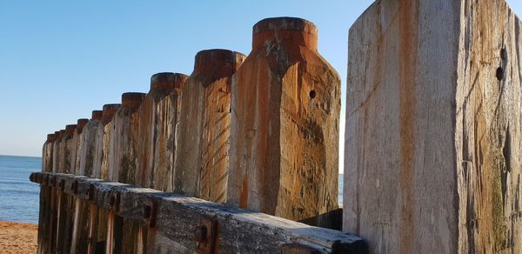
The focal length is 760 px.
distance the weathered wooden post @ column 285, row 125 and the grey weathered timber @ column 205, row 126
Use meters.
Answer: roughly 0.772 m
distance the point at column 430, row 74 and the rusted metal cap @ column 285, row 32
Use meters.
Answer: roughly 0.822 m
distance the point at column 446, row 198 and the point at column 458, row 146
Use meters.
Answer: roughly 0.145 m
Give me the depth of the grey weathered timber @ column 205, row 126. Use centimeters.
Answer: roughly 339.3 cm
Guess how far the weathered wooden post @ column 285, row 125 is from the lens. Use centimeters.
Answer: roughly 269.6 cm
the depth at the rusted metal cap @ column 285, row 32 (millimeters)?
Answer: roughly 2814 mm
